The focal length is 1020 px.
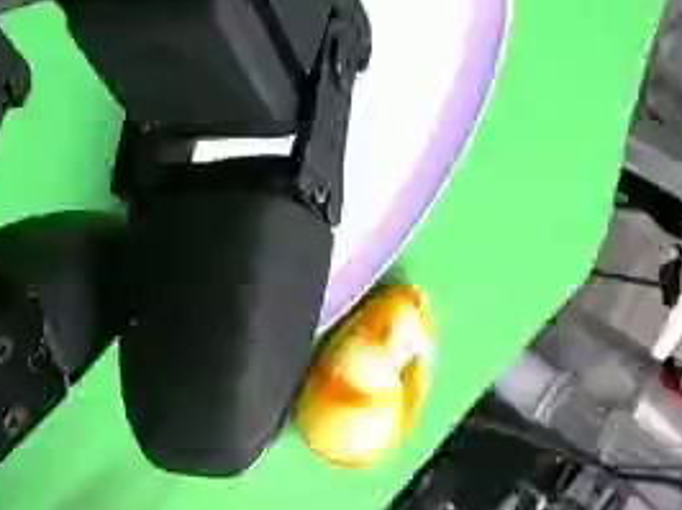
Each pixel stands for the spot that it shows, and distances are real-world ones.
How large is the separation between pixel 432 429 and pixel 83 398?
0.503 metres

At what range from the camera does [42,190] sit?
282 mm

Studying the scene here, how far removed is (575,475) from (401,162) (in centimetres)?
281.2

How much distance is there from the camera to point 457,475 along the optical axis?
2914 millimetres

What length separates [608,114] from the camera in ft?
2.464

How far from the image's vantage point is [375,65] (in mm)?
405

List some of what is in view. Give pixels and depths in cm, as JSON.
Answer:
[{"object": "plate", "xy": [452, 24], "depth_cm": 41.5}]

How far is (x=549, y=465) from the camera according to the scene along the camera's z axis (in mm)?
2959

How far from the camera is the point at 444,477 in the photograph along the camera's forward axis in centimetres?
292.3

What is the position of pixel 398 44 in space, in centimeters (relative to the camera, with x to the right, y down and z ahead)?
(2.2, -8.5, 40.6)

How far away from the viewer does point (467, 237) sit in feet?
2.095

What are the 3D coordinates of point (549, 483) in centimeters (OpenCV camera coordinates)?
(59.2, 65.6, 303.0)

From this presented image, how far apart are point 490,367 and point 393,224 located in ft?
1.443

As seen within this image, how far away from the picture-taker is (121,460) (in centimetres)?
40.8
